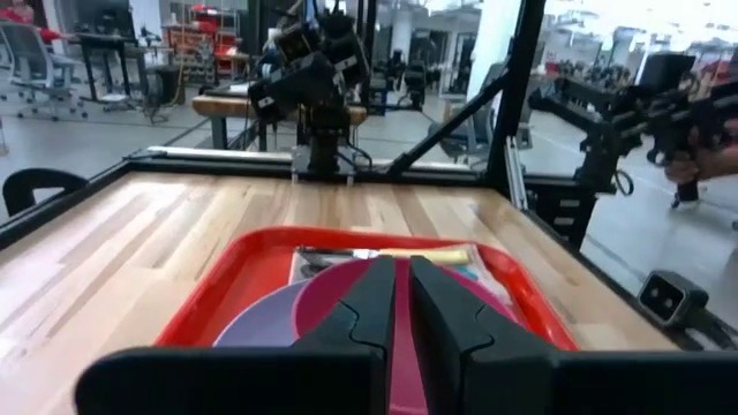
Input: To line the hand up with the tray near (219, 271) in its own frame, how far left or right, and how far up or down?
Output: Left 17.1 centimetres, down 13.9 centimetres
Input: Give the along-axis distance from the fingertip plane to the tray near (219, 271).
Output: 25.0 centimetres
